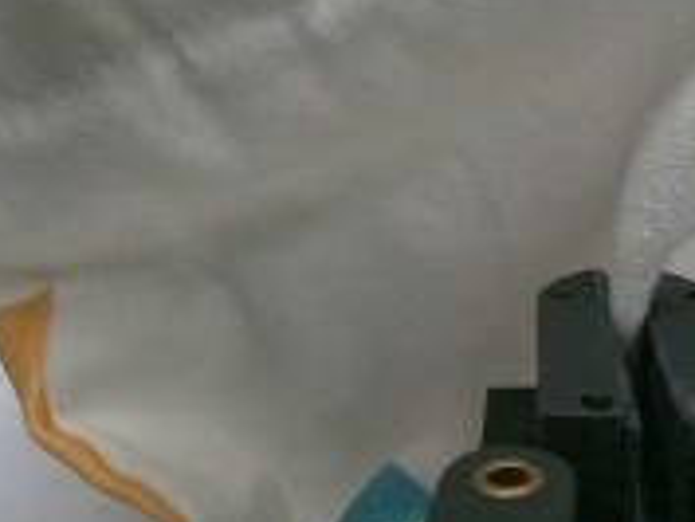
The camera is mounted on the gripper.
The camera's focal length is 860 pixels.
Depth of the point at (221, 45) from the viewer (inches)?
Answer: 4.6 inches
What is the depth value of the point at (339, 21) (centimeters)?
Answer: 10.7 centimeters
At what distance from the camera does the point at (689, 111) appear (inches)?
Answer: 3.6 inches
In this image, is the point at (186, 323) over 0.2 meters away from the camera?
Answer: Nope
